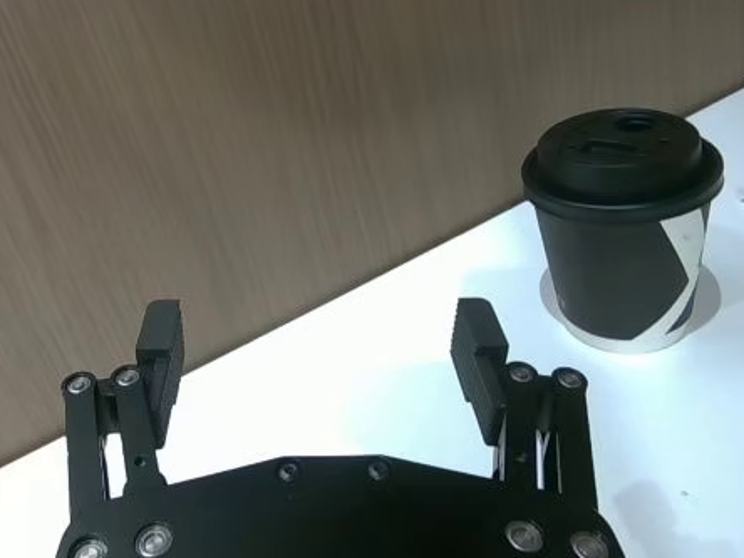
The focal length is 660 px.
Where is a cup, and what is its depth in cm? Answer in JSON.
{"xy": [624, 235], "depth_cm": 29.5}
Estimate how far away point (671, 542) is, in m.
0.249
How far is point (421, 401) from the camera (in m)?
0.347
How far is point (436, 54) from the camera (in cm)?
43.0
